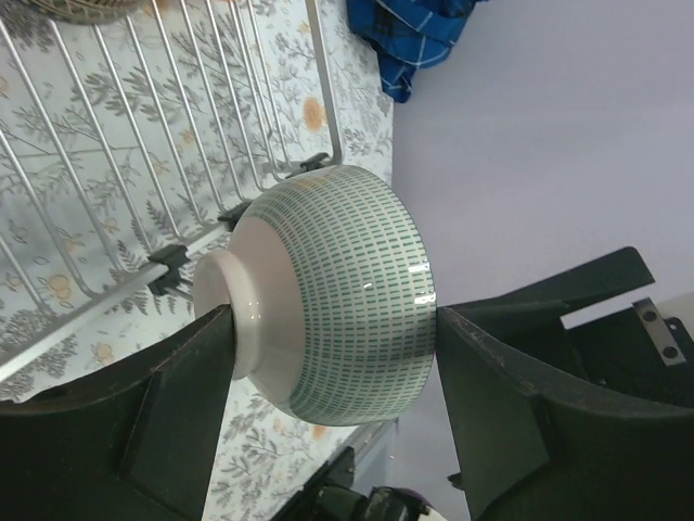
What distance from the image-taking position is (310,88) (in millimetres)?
490

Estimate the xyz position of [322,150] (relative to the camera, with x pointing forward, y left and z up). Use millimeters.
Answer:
(523, 20, 140)

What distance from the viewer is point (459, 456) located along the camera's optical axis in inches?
4.66

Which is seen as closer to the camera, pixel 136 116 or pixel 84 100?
pixel 84 100

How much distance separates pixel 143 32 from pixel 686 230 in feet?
2.244

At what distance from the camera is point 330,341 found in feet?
0.450

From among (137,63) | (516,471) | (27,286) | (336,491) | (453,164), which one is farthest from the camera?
(453,164)

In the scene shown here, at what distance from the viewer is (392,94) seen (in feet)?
2.228

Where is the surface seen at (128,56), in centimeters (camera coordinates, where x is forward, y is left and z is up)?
(29.4, 14.7, 14.5)

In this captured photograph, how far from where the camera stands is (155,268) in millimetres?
252

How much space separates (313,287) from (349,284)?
0.012 m

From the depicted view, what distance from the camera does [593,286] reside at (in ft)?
0.724

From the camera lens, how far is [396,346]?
13.9cm

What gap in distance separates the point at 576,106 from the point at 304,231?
628 mm

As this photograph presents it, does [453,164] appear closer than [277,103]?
No

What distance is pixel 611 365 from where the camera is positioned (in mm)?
226

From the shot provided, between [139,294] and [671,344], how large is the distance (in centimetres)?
33.7

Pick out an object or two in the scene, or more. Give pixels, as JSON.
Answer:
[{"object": "silver wire dish rack", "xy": [108, 163]}]
